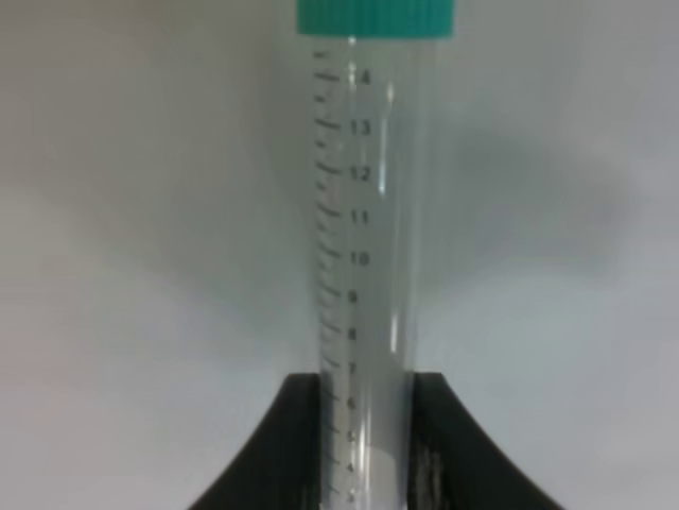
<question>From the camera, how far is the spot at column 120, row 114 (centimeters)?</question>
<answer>12.5</answer>
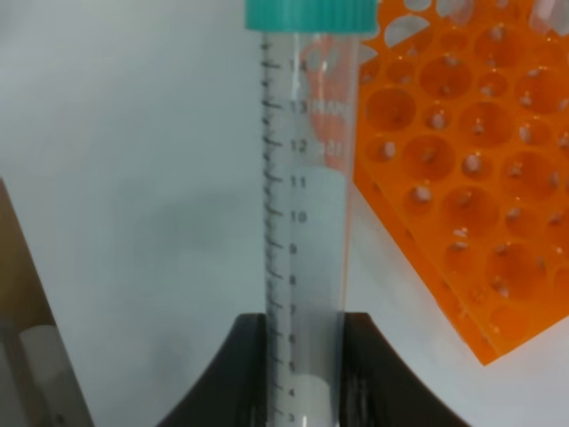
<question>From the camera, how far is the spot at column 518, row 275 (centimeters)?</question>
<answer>27.3</answer>
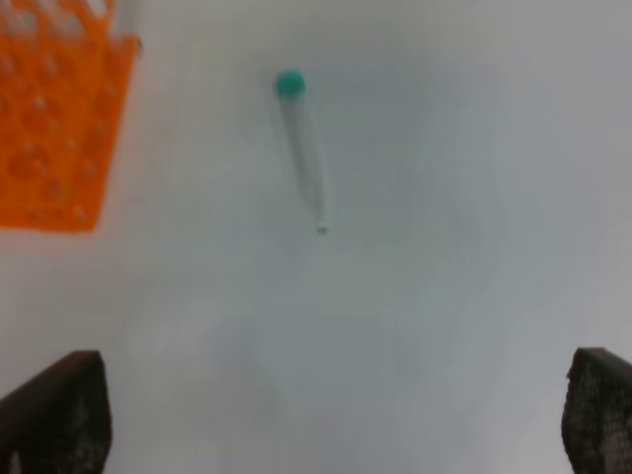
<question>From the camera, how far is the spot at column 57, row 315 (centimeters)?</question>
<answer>39.3</answer>
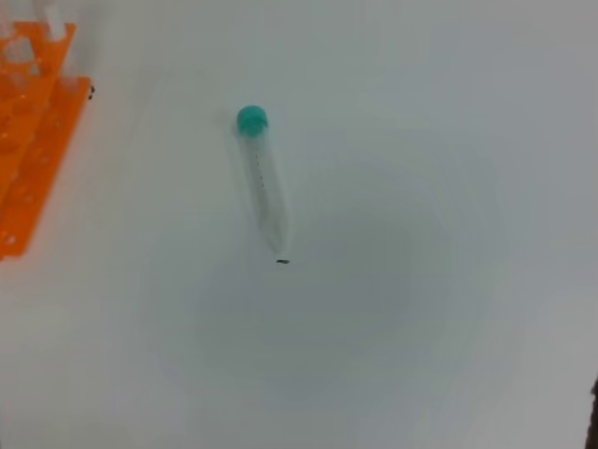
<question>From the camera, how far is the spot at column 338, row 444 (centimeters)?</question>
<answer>39.8</answer>
